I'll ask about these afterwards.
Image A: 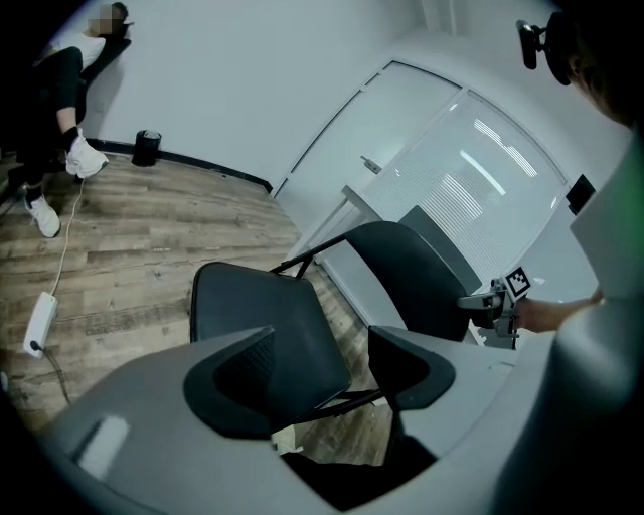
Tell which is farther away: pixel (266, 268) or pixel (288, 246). Probably pixel (288, 246).
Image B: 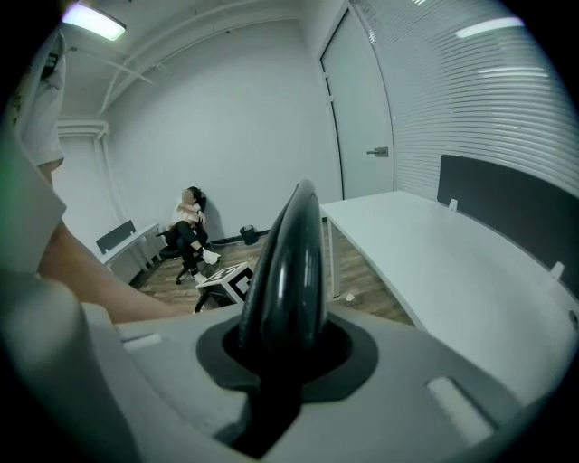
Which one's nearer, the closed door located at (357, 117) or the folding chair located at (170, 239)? The closed door is nearer.
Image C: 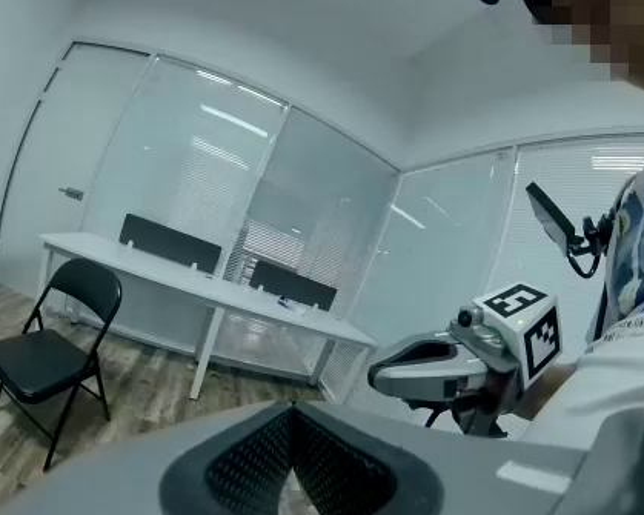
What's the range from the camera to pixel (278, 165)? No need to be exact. Close to 188 cm.
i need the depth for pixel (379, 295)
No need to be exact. Approximately 198 cm.
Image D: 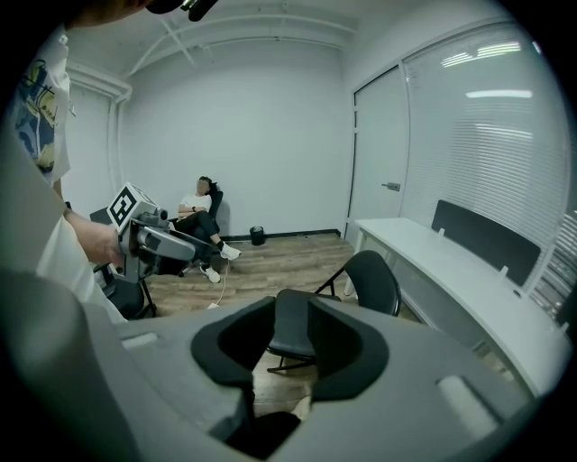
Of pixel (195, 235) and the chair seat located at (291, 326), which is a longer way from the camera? It would be pixel (195, 235).
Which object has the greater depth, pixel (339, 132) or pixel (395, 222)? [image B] Pixel (339, 132) is further away.
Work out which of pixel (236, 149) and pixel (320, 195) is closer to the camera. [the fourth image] The nearer one is pixel (236, 149).
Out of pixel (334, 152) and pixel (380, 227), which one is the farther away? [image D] Farther: pixel (334, 152)
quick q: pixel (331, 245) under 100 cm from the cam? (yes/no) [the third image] No.
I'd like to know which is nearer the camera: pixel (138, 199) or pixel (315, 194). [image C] I'd say pixel (138, 199).
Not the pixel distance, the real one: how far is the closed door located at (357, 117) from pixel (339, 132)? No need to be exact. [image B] Close to 47 cm.
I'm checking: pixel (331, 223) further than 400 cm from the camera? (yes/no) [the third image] No.
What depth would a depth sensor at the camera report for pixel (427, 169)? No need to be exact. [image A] The depth is 98 cm.
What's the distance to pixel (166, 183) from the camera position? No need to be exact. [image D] Pixel (166, 183) sits about 172 cm away.
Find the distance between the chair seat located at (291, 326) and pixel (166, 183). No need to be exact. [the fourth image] Close to 264 cm.
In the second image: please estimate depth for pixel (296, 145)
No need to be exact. Close to 164 cm.
